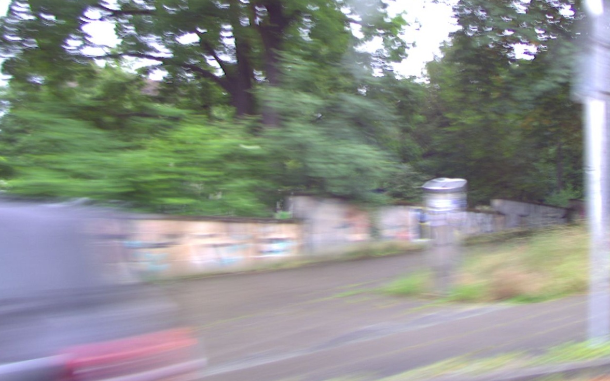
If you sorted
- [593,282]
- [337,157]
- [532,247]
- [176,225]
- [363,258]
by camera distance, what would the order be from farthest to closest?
[363,258]
[337,157]
[176,225]
[532,247]
[593,282]

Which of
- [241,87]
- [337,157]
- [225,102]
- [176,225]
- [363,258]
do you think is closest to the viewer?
[176,225]

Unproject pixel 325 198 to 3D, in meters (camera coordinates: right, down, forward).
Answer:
(0.50, 0.19, 12.49)

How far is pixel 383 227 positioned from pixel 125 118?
15912 millimetres

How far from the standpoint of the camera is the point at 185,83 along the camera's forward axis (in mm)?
27190

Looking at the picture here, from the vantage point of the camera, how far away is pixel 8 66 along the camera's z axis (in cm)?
2315

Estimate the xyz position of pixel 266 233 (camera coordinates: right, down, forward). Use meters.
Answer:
(-0.81, 0.87, 11.01)

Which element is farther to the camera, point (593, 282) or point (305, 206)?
point (305, 206)

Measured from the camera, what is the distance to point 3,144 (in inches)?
392

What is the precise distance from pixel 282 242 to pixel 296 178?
6.65 ft

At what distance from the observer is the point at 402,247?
15001 millimetres

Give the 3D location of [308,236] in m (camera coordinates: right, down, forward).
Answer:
(0.09, 1.02, 12.00)

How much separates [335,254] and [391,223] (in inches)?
105

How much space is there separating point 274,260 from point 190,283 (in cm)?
263

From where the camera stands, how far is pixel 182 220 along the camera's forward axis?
31.2 feet

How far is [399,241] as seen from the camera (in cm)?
1498

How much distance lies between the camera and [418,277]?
8391 millimetres

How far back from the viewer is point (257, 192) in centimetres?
1167

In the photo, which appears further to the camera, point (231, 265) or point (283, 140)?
point (283, 140)

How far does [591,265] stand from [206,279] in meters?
6.50

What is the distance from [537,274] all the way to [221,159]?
7.07 m

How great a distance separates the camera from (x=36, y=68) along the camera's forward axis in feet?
86.5

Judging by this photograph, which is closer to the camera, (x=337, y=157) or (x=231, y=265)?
(x=231, y=265)
